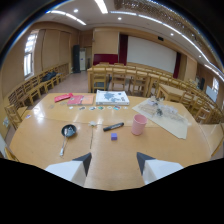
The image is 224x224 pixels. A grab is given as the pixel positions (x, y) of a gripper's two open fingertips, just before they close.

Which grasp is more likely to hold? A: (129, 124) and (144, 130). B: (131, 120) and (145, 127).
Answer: B

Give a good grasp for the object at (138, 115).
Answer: [[131, 119], [146, 125]]

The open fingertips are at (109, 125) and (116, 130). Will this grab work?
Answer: Yes

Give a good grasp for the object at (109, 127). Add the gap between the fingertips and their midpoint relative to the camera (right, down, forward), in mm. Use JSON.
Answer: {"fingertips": [[107, 125], [112, 132]], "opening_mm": 64, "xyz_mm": [-13, 97, 515]}

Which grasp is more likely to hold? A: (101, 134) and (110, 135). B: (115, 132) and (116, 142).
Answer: B

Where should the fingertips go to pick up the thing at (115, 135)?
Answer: [[109, 136], [118, 138]]

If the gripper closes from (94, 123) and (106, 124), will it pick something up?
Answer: No

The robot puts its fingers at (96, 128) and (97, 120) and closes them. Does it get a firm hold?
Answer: No

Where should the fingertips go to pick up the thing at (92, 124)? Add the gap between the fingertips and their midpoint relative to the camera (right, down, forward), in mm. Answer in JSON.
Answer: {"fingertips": [[92, 128], [93, 121]], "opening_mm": 70, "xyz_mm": [-117, 76, 532]}

